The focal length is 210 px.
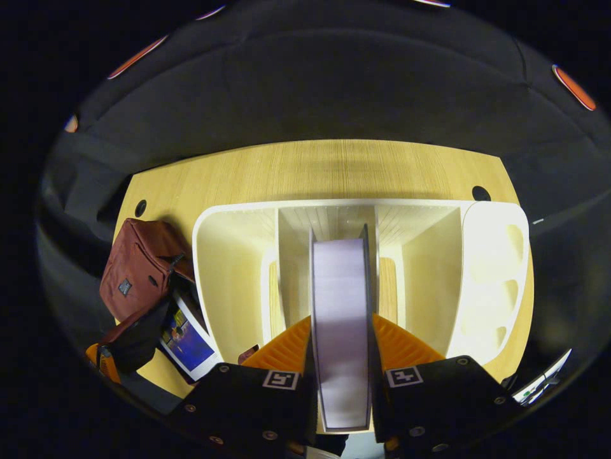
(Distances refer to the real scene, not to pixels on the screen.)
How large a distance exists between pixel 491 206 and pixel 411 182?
23.5 cm

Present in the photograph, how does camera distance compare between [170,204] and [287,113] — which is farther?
[170,204]

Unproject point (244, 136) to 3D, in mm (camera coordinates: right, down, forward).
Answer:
(-123, -201, 347)

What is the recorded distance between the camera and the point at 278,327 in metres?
0.30

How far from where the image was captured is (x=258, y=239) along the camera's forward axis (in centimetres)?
25.5

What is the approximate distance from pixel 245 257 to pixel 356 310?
19.5 cm

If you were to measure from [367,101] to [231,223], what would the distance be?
0.26 m

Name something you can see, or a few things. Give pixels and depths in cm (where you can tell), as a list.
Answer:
- bag (139, 268)
- light wooden table (321, 169): 38.3 cm
- blue-covered book (184, 338): 26.7 cm
- white bookshelf (231, 210): 16.7 cm

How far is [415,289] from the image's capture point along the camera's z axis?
0.25 m

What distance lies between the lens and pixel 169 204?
1.367 ft

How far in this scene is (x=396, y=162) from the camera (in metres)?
0.37

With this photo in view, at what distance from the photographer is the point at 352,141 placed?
1.294 ft

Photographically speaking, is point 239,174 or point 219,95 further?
point 239,174

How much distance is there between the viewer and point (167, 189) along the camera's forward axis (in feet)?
1.42

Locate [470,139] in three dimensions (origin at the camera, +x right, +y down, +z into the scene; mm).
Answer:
(318, -213, 274)

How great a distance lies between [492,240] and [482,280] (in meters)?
0.05

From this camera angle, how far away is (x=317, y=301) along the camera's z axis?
0.13 meters

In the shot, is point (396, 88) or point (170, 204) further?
point (170, 204)
